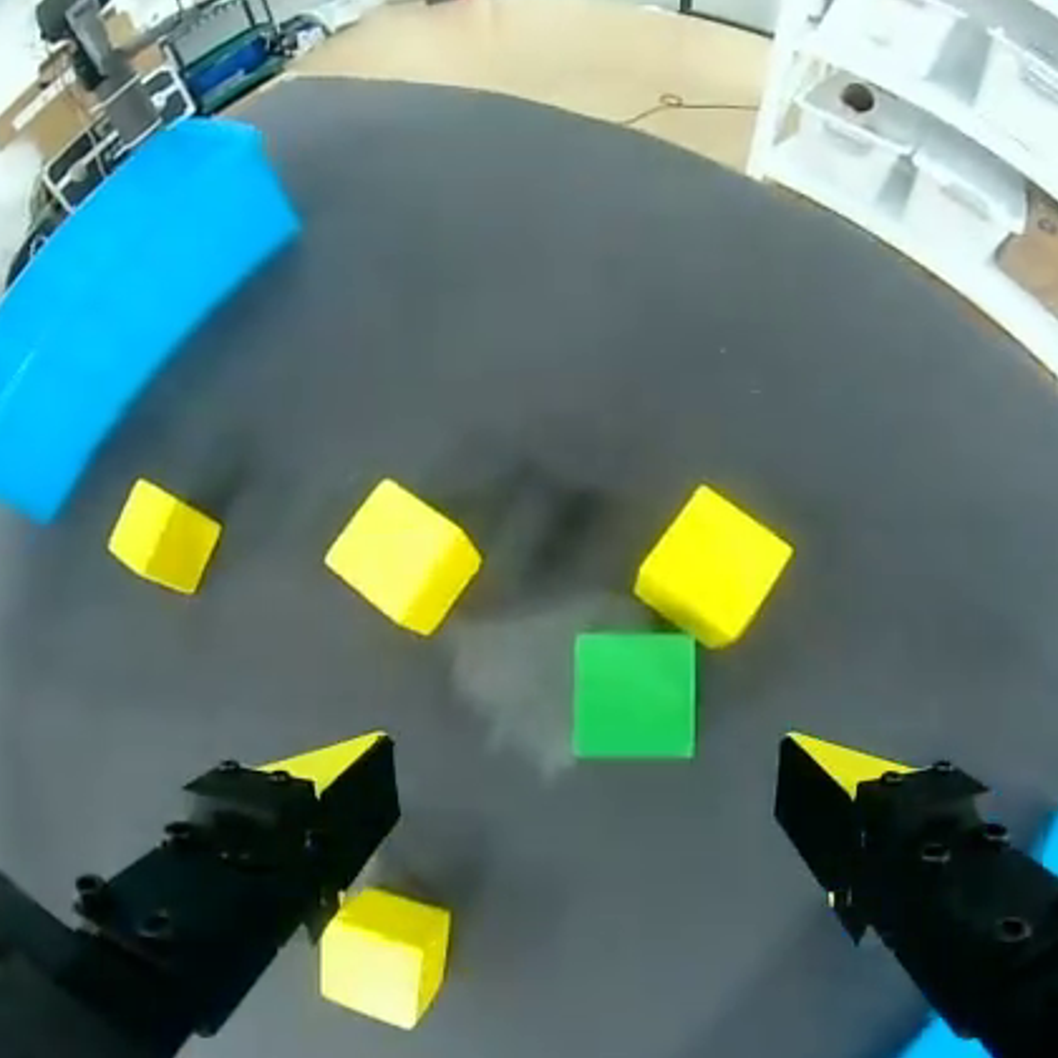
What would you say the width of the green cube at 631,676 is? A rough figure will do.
~28 mm.
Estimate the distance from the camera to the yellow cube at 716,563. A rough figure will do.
~130 mm.
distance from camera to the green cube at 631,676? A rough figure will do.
~122 mm.
